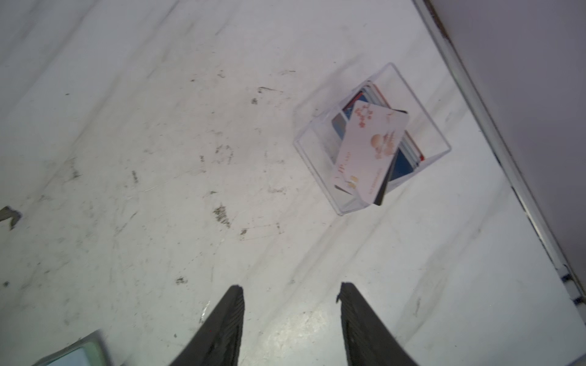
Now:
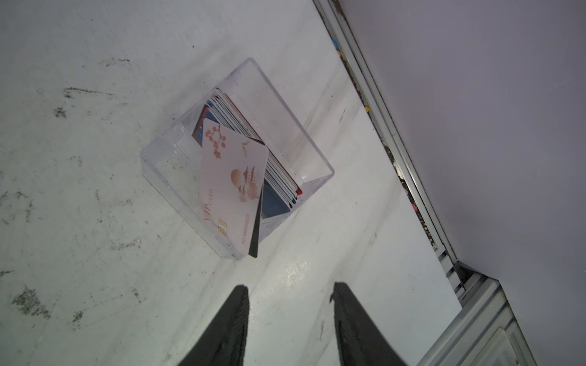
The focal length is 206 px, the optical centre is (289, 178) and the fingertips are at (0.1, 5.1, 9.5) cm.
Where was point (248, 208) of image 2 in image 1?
[382, 164]
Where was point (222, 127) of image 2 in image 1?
[371, 104]
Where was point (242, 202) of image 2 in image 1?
[377, 159]
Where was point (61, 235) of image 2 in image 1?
[243, 176]
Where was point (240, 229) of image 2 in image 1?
[370, 181]
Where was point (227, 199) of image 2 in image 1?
[362, 159]
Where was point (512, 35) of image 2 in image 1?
out of view
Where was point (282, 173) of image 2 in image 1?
[409, 142]
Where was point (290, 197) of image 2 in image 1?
[415, 160]
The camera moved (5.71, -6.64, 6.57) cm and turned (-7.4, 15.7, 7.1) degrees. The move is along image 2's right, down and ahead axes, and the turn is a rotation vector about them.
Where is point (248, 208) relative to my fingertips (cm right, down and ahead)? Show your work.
In image 1: (382, 164)
Lens distortion: small
With the camera's turn undone = (382, 164) rotated by (7.4, -15.7, -7.1) degrees = (318, 132)
Disparity in y = 132 - 208 = -76 px
Pixels from centre = 132 - 178 = -46 px
Depth = (focal length · move down - pixels from centre · move ahead) / disparity = (206 · (-6.64) - (-46) · 6.57) / (-76) = (-1367.84 - (-302.22)) / (-76) = -1065.62 / (-76) = 14.0 cm
Right of the camera ≈ -2.8 cm
Down from the camera ≈ 1.9 cm
Offset = (right, down, depth) - fingertips = (-2.8, 1.9, 14.0) - (0.1, 5.1, 9.5) = (-2.9, -3.2, 4.5) cm
If I closed now, would that point be between the fingertips? no
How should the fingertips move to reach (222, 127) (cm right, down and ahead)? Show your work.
In image 1: (371, 104)
Lens distortion: small
With the camera's turn undone = (371, 104) rotated by (7.4, -15.7, -7.1) degrees = (302, 72)
Disparity in x = 302 - 222 = 80 px
Pixels from centre = 302 - 289 = 13 px
Depth = (focal length · move right - pixels from centre · move ahead) / disparity = (206 · 5.71 - 13 · 6.57) / 80 = (1176.26 - 85.41) / 80 = 1090.85 / 80 = 13.6 cm
Right of the camera ≈ -4.4 cm
Down from the camera ≈ -3.2 cm
Offset = (right, down, depth) - fingertips = (-4.4, -3.2, 13.6) - (0.1, 5.1, 9.5) = (-4.5, -8.3, 4.1) cm
If I closed now, would that point be between the fingertips? no
